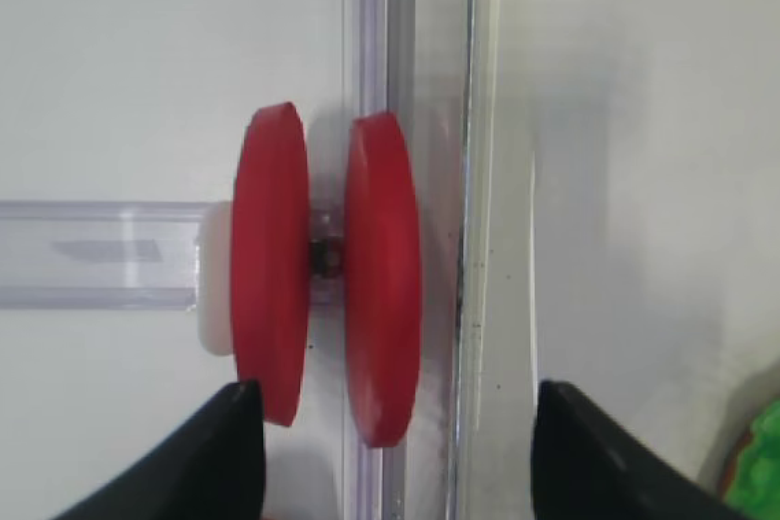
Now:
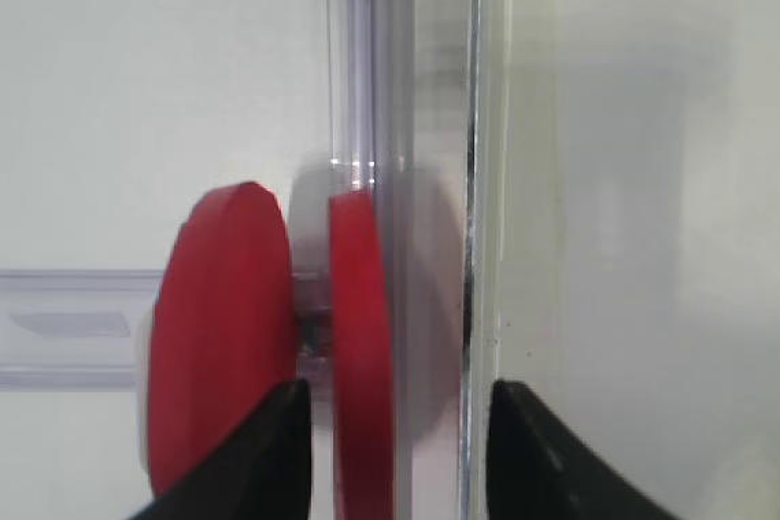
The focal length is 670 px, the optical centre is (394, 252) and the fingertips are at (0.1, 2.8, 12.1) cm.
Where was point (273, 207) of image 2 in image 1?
[301, 136]
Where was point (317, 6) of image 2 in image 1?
out of view
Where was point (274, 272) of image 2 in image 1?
[300, 197]
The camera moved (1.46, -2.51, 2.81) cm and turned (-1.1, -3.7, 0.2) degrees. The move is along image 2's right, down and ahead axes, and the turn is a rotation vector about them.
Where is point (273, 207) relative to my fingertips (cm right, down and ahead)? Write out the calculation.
Match in image 1: (301, 136)
Lens distortion: small
Corrected for the turn = (301, 136) rotated by (1.1, 3.7, -0.2) degrees = (344, 124)
Disparity in y = 124 - 207 = -83 px
Pixels from centre = 124 - 252 = -128 px
Depth = (focal length * move down - pixels from centre * move ahead) / disparity = (670 * (-2.51) - (-128) * 2.81) / (-83) = (-1681.7 - (-359.68)) / (-83) = -1322.02 / (-83) = 15.9 cm
Right of the camera = (x - centre x) * depth / focal length = (273 - 394) * 15.9 / 670 = -2.9 cm
Down from the camera = (y - centre y) * depth / focal length = (207 - 252) * 15.9 / 670 = -1.1 cm
Offset = (right, down, depth) - fingertips = (-2.9, -1.1, 15.9) - (0.1, 2.8, 12.1) = (-3.0, -3.9, 3.8) cm
Between the fingers? no
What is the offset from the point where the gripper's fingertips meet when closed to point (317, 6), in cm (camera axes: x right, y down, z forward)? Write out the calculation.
Match in image 1: out of view, so can't triangulate
Estimated depth: about 17.7 cm
Right of the camera = (x - centre x) * depth / focal length = (317 - 394) * 17.7 / 670 = -2.0 cm
Down from the camera = (y - centre y) * depth / focal length = (6 - 252) * 17.7 / 670 = -6.5 cm
Offset = (right, down, depth) - fingertips = (-2.0, -6.5, 17.7) - (0.1, 2.8, 12.1) = (-2.1, -9.3, 5.6) cm
Between the fingers? no
